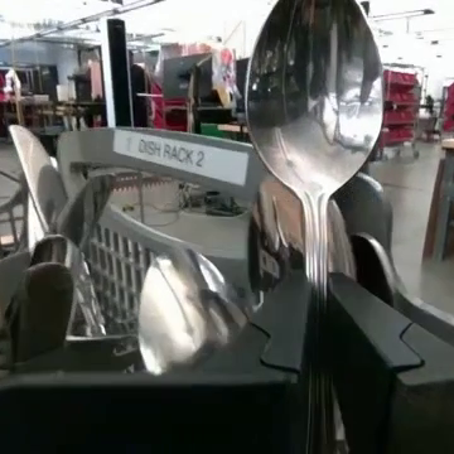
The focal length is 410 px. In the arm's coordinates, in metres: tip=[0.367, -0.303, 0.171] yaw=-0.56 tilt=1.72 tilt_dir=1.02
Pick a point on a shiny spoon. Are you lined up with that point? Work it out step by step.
Shiny spoon: pixel (314, 76)
Spot straight below the gripper: (311, 293)
Gap right in the image: about -0.001 m
Gap up in the image: about 0.013 m
Image right, in the arm's axes = (cos(yaw), sin(yaw)) = (cos(-0.56), sin(-0.56)) = (0.847, -0.531)
Image up, in the arm's axes = (-sin(yaw), cos(yaw)) = (0.531, 0.847)
Move = gap right * image right + gap up * image up = -0.001 * (0.847, -0.531) + 0.013 * (0.531, 0.847) = (0.006, 0.012) m
Goal = tip + move = (0.367, -0.303) + (0.006, 0.012) = (0.373, -0.291) m
Length of the move = sqrt(0.006^2 + 0.012^2) = 0.013 m
Lined up (within 0.02 m)? 0.013 < 0.02, so yes
